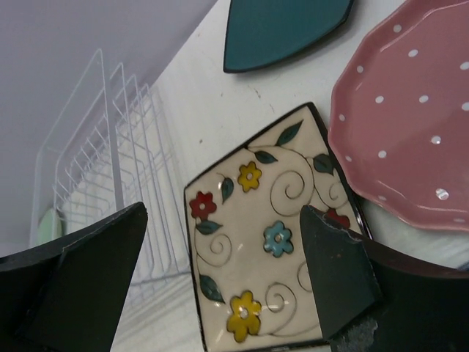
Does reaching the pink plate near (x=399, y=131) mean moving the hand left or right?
right
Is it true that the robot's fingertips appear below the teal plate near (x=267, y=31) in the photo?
Yes.
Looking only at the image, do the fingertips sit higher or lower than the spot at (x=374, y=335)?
Higher.
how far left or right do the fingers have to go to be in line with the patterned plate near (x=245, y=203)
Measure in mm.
right 17
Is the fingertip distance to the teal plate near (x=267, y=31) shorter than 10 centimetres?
No.
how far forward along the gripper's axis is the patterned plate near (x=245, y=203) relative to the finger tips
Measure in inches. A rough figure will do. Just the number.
4
